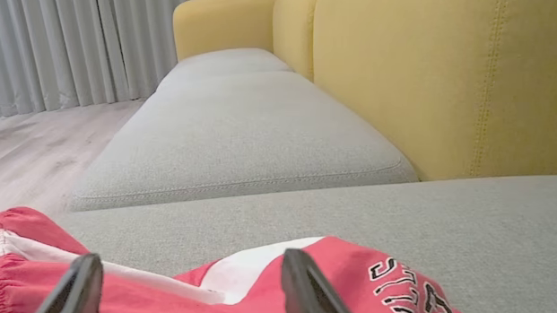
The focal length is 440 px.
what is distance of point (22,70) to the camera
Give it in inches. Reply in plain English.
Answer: Point (22,70) sits about 140.7 inches away.
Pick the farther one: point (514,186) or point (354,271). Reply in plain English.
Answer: Farther: point (514,186)
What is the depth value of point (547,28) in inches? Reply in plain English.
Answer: Depth: 23.6 inches.
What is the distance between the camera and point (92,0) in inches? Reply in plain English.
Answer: Around 139.2 inches.
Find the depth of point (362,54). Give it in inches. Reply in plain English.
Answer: Approximately 42.5 inches.
